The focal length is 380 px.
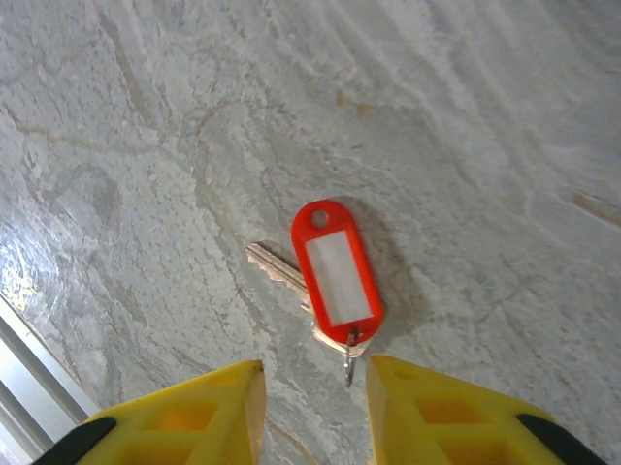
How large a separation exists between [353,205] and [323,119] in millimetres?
29

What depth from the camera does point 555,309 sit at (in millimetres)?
110

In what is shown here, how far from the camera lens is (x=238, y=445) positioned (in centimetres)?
6.7

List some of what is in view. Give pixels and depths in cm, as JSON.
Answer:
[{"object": "key", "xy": [335, 276], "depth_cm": 12.7}]

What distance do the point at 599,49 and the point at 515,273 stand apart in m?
0.063

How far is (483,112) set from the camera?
0.353 ft

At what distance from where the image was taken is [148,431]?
0.062m

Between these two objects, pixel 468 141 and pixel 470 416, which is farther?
pixel 468 141

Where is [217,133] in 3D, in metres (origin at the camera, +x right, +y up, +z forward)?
(-0.033, 0.035, 0.132)

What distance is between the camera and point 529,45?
0.102 meters

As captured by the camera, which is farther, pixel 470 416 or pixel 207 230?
pixel 207 230

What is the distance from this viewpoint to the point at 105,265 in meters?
0.155

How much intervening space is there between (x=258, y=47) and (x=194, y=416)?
10.8 cm

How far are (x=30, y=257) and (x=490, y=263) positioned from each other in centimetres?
18.6

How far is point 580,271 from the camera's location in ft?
0.351

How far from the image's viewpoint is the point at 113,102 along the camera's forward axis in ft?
0.466

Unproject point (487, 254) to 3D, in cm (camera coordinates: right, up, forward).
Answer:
(5.3, -0.6, 11.3)

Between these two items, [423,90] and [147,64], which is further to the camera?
[147,64]
